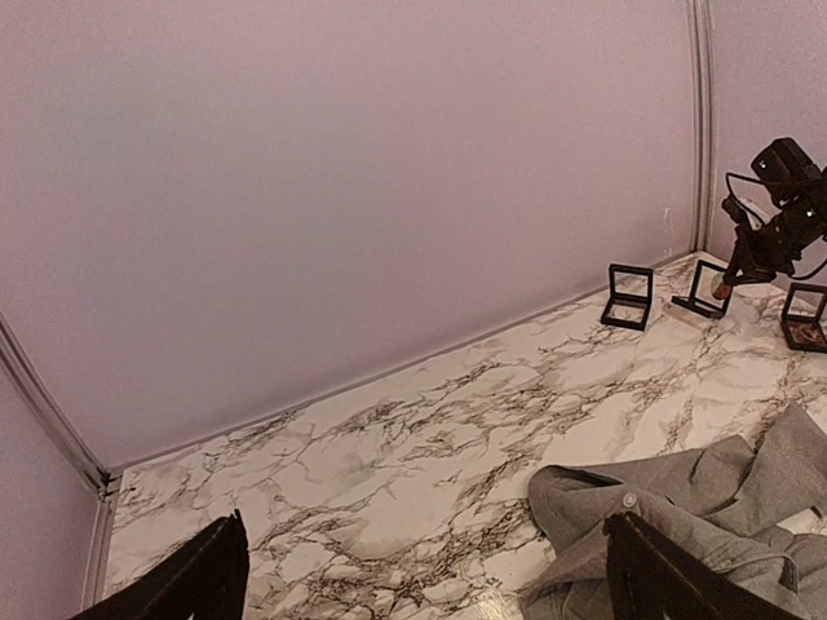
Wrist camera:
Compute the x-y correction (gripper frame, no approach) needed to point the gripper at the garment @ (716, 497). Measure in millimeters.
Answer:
right 278mm; down 204mm
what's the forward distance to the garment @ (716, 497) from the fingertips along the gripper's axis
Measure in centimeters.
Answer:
16.3cm
